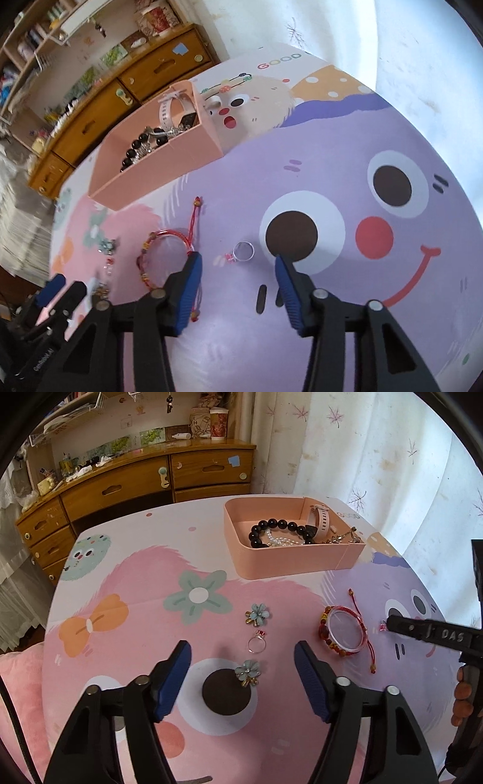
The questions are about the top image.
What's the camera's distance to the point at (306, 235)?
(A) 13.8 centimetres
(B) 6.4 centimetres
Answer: A
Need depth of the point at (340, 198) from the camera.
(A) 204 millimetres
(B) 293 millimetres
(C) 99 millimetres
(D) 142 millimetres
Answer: D
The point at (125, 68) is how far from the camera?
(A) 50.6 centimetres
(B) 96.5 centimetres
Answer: A
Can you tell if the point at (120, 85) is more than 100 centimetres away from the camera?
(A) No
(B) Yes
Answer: A
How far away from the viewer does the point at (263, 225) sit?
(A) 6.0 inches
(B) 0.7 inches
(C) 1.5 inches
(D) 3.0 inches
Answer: A
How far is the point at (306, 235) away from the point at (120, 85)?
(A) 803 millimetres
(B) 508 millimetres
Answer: A
